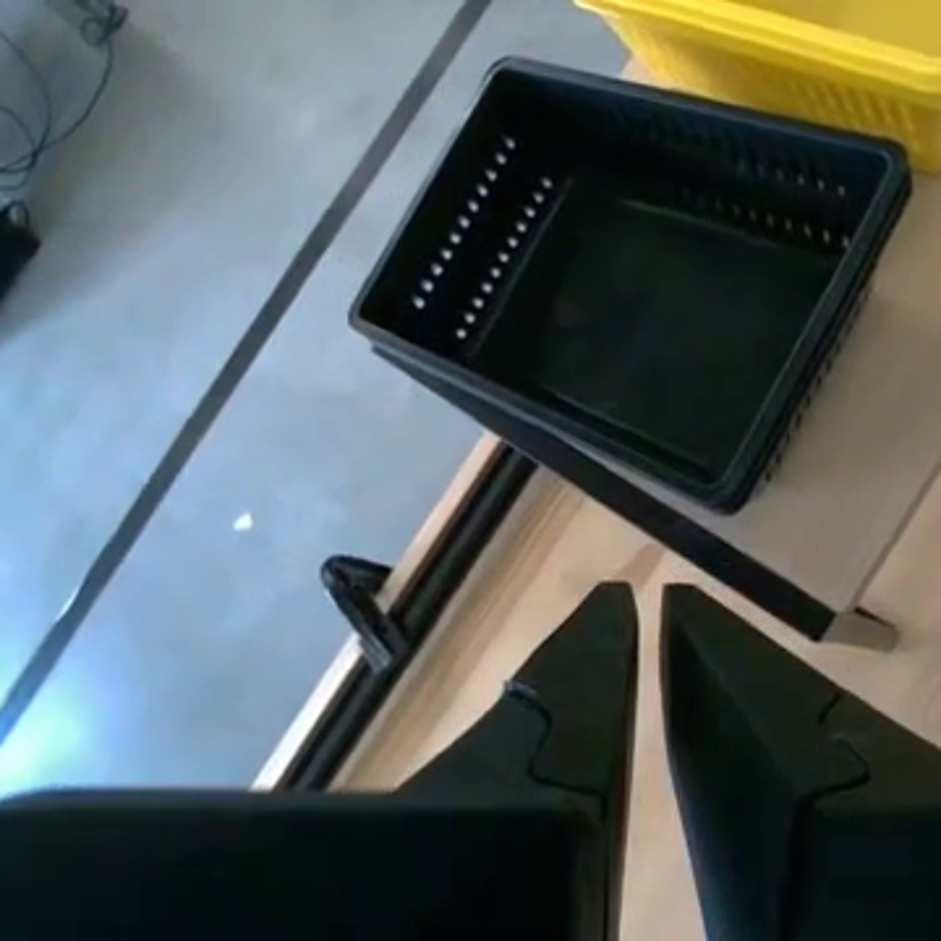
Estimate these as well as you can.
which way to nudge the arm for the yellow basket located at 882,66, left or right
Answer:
Easy: right.
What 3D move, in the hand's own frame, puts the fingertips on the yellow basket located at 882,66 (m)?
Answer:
Shift 0.079 meters to the right, 0.085 meters up and 0.184 meters forward.
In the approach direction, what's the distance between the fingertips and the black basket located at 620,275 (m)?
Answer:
The black basket located at 620,275: 0.249 meters.
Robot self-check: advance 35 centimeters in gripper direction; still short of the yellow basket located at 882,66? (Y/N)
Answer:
N
